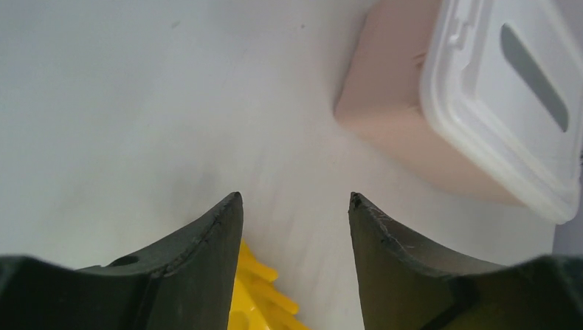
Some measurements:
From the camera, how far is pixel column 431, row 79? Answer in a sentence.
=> It's about 22.3 cm away.
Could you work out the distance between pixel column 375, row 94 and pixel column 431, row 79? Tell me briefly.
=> Roughly 7.9 cm in a straight line.
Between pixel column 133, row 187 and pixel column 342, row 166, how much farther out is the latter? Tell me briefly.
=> Roughly 11.5 cm farther from the camera.
